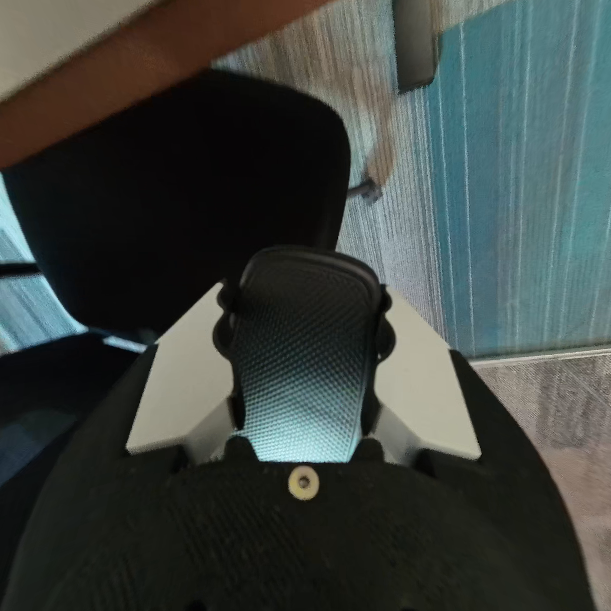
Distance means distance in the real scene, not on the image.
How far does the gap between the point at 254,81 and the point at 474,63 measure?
1.904ft

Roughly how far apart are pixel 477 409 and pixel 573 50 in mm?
896

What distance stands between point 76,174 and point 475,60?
0.815 metres

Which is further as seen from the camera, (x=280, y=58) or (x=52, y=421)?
(x=280, y=58)

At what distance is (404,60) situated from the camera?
1.906 feet

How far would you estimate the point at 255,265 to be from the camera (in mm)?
123

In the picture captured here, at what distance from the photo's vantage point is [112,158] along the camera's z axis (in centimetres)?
34.1

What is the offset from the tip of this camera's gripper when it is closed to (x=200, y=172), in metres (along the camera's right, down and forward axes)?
(-0.137, -0.158, 0.180)

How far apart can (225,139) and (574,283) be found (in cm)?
96.9

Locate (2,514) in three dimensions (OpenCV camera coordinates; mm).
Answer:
(-320, 221, 271)

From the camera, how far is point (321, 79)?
2.086 ft

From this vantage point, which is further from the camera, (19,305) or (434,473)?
(19,305)

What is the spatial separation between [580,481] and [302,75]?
174.0 cm

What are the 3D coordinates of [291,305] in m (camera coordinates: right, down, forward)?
(-0.007, 0.000, 0.121)

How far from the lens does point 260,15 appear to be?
7.6cm

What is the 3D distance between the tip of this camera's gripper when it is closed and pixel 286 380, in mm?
58

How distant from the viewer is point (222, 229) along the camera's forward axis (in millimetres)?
356

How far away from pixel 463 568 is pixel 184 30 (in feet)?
0.449

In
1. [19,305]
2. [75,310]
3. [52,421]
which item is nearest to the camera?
[52,421]

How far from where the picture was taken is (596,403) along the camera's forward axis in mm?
874

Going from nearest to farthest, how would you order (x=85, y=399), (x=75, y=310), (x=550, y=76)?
1. (x=85, y=399)
2. (x=75, y=310)
3. (x=550, y=76)

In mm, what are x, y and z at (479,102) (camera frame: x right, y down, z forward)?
(408, -476, 600)

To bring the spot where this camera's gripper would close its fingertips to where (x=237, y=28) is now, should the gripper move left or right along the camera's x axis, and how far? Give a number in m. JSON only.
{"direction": "left", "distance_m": 0.021}

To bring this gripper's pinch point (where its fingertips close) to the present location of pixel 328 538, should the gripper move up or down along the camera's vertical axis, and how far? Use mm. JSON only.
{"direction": "down", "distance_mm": 54}

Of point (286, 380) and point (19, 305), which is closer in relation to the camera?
point (286, 380)

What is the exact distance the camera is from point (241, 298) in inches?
4.95

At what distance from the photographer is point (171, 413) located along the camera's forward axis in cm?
6.6
